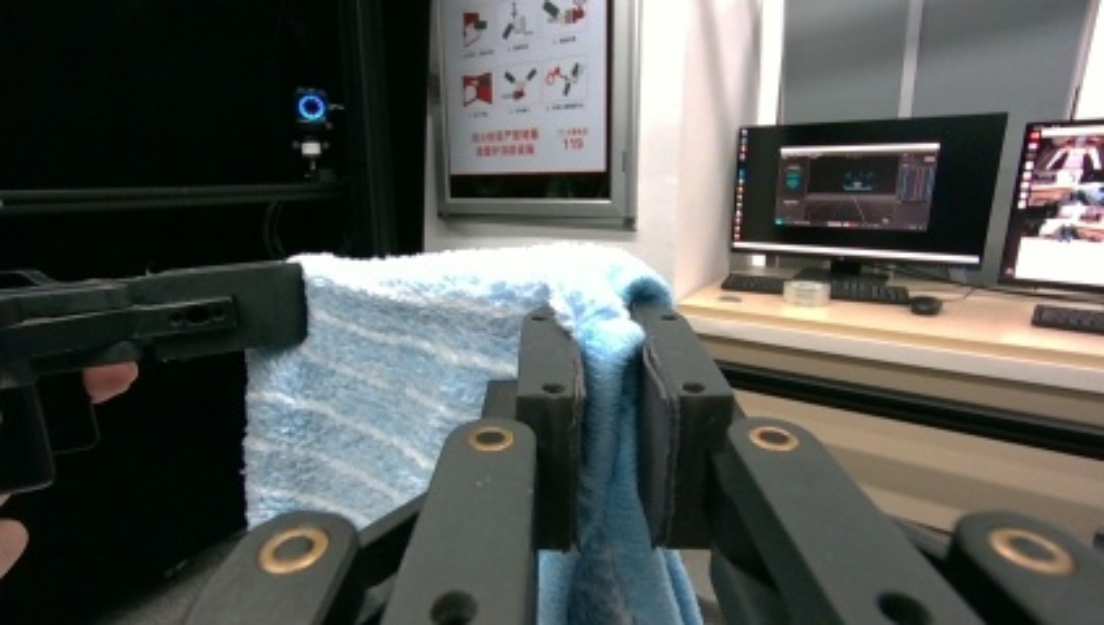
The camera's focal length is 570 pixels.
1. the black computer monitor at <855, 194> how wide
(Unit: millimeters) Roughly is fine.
Just about 366 mm.
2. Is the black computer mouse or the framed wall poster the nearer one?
The black computer mouse, by the look of it.
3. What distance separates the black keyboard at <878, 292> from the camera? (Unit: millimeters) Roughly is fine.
Its depth is about 1360 mm.
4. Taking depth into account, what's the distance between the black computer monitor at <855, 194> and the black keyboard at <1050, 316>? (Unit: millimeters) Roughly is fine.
Roughly 511 mm.
